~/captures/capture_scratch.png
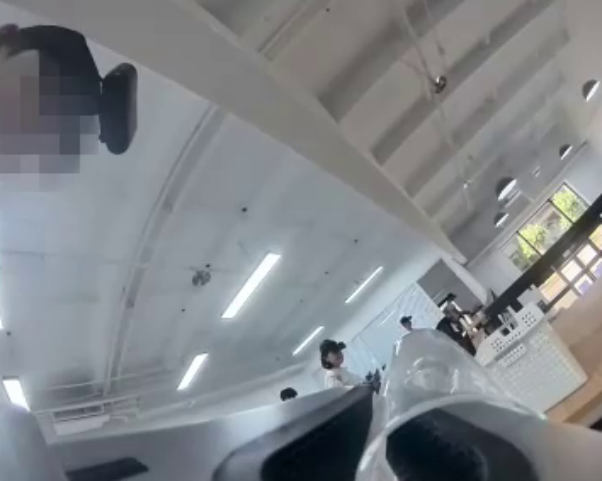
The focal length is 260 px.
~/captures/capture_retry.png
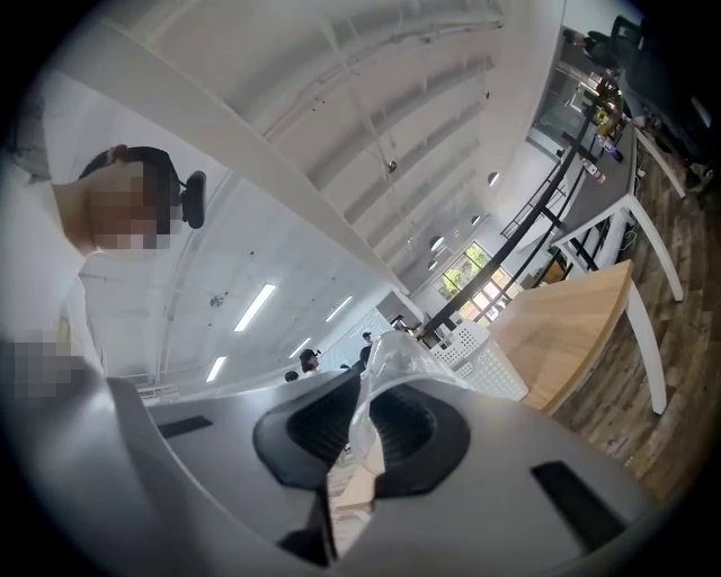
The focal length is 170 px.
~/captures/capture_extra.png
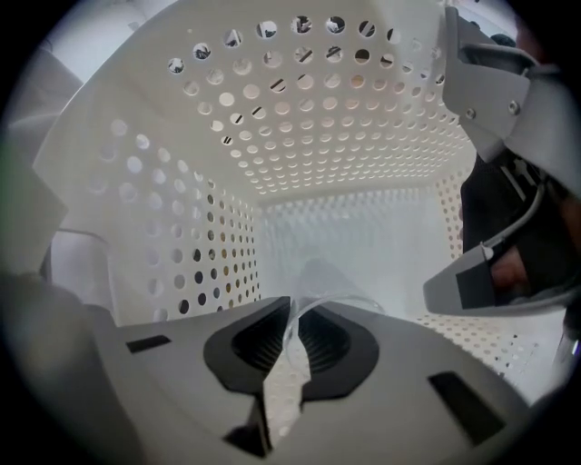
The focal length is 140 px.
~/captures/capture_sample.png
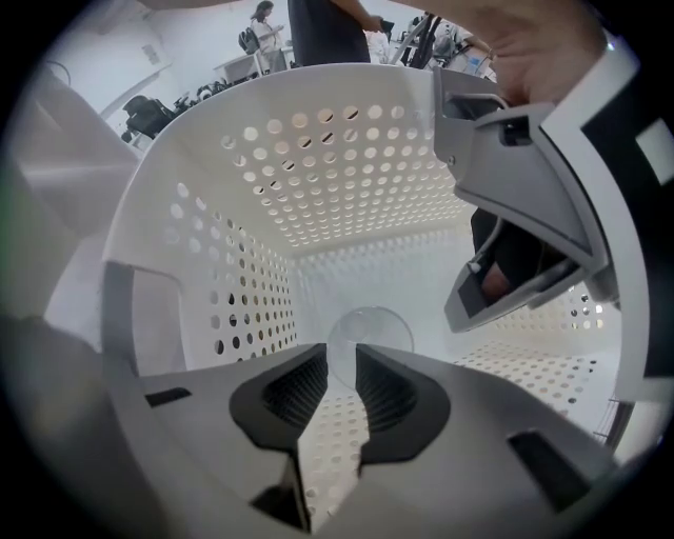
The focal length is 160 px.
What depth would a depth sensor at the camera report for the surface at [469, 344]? 20 cm
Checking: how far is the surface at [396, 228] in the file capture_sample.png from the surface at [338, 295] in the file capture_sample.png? 13 cm
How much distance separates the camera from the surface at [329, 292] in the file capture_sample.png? 24 cm
